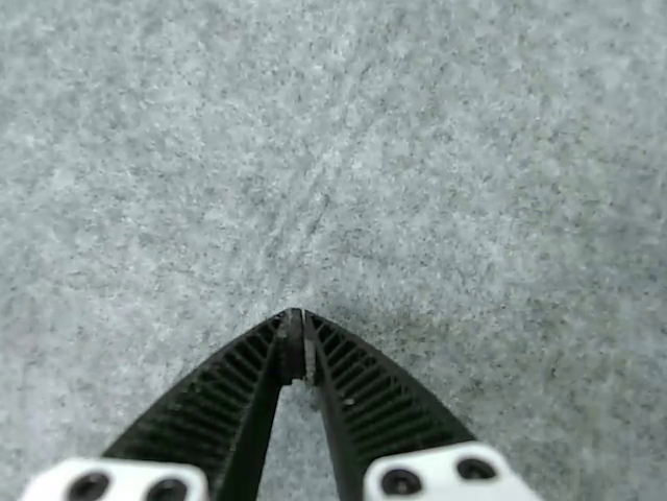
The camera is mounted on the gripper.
> Give me the depth of the spot at column 50, row 31. (in mm) No need to be exact. Return JSON.
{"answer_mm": 143}
> What's the depth to the spot at column 540, row 440, in mm? No need to be exact. Return JSON.
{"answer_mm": 124}
> The spot at column 567, row 342 is how far from the camera, in mm? No need to be exact. Return JSON.
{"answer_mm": 125}
> Is the spot at column 633, row 231 less than 200 mm away from where the picture was taken? Return JSON.
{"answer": true}
